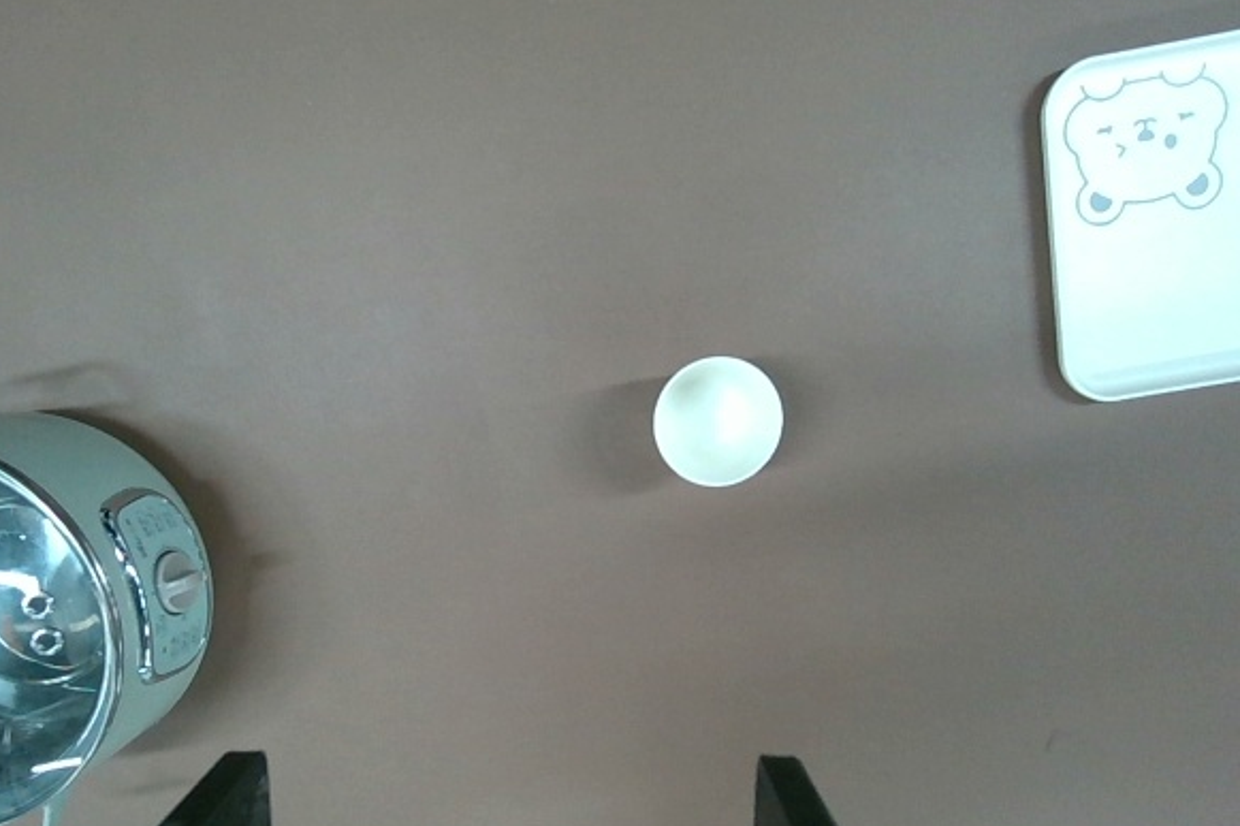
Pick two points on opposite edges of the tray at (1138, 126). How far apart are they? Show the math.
True size ≈ 22.2 cm
Edge pixels: (1140, 50), (1140, 395)
Size in pixels = 395 - 50 = 345 px
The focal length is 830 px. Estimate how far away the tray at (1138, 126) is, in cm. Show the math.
Depth = focal length · true size / size in pixels = 830 · 22.2 / 345 = 53.4 cm
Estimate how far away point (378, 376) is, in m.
0.58
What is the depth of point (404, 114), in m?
0.55
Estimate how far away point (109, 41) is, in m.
0.55
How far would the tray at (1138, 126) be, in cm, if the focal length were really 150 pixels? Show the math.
Depth = focal length · true size / size in pixels = 150 · 22.2 / 345 = 9.7 cm
